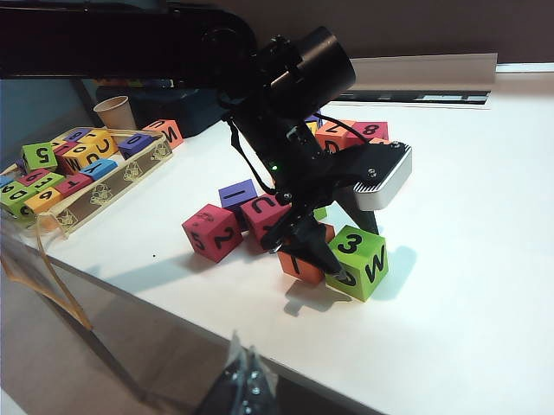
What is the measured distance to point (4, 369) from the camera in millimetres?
1389

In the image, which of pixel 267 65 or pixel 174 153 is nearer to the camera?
pixel 267 65

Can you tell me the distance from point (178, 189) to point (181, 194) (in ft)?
0.065

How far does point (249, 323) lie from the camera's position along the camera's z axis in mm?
424

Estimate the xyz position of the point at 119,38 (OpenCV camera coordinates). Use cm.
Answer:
(-12.0, -12.4, 29.2)

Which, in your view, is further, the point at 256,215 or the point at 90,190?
the point at 90,190

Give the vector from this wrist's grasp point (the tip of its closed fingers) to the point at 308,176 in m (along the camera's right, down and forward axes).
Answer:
(0.033, -0.064, 0.264)

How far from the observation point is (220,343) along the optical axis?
42.9 cm

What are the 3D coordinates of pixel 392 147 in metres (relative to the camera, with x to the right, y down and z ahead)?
(0.097, -0.052, 0.345)

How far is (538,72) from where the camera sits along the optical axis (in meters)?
0.726

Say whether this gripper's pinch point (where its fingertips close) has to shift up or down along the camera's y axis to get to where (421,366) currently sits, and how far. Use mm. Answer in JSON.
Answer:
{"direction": "down", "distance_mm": 103}

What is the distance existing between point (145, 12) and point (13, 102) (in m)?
2.906

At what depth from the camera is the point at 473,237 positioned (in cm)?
45.0

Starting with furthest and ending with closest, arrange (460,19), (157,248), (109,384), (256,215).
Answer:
1. (109,384)
2. (460,19)
3. (157,248)
4. (256,215)

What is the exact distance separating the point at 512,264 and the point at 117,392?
1.222m

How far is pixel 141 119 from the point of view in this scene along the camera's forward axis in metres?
0.901

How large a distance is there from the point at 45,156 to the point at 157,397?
0.785 meters

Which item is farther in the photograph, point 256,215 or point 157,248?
point 157,248

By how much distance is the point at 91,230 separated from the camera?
0.652m

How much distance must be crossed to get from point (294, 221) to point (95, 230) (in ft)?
1.433

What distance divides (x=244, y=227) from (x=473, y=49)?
1.881 ft

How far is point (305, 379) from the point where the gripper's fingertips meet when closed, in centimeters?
29.9

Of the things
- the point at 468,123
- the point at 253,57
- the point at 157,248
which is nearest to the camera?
the point at 253,57

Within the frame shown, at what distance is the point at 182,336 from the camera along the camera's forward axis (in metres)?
1.342

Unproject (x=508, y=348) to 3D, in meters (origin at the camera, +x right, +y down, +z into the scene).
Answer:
(0.195, 0.123, 0.341)

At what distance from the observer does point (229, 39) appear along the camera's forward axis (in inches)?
12.21

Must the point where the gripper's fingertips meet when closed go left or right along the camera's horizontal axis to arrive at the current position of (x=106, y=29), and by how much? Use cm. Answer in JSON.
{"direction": "left", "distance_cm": 11.8}
